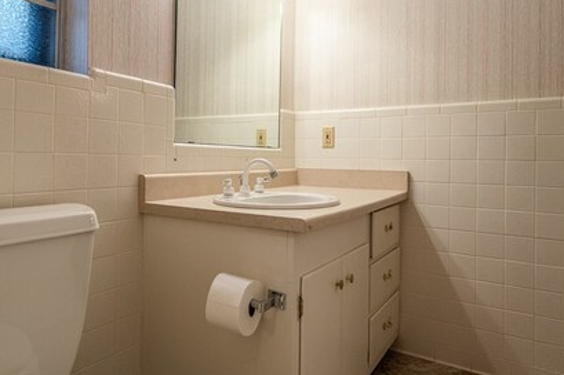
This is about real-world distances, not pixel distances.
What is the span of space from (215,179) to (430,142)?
3.45ft

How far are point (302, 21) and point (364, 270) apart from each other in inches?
57.9

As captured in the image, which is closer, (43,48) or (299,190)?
(43,48)

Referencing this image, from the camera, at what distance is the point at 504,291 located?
187 centimetres

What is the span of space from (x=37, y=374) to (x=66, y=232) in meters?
0.32

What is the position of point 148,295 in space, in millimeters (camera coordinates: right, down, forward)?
(-468, 371, 1362)

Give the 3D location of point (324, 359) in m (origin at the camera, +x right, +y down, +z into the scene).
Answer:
(0.12, 0.52, 1.28)

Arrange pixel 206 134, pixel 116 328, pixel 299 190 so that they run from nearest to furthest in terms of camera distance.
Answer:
pixel 116 328
pixel 206 134
pixel 299 190

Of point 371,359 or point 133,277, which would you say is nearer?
point 133,277

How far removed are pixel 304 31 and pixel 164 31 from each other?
1053 millimetres

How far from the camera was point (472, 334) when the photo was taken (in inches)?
76.1

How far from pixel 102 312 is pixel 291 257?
0.66m

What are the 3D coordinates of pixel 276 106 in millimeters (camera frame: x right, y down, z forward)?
(-38, -447, 2132)

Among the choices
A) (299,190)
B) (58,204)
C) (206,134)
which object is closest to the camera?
(58,204)

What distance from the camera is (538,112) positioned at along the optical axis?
1740mm

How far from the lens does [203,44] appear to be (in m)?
1.63

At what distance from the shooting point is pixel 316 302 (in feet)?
3.95

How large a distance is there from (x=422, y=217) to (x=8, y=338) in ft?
5.65

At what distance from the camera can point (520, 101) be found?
1.77 meters

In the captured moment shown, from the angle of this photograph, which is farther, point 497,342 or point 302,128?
point 302,128

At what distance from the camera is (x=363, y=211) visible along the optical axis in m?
1.44

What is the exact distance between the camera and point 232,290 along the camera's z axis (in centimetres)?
106

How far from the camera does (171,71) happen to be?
146 cm
